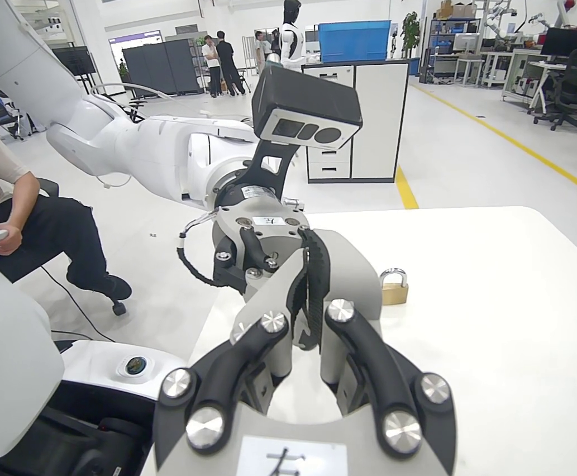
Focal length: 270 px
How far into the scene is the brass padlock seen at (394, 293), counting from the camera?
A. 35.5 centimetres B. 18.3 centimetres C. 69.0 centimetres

A

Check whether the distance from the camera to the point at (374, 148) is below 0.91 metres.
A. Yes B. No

B

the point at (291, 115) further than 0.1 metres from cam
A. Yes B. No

A

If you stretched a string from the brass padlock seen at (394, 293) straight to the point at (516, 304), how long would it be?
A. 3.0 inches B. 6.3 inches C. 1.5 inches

B

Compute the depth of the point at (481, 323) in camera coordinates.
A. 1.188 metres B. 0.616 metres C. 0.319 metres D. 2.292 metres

C

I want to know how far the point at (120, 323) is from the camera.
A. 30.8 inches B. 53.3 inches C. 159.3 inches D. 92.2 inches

B

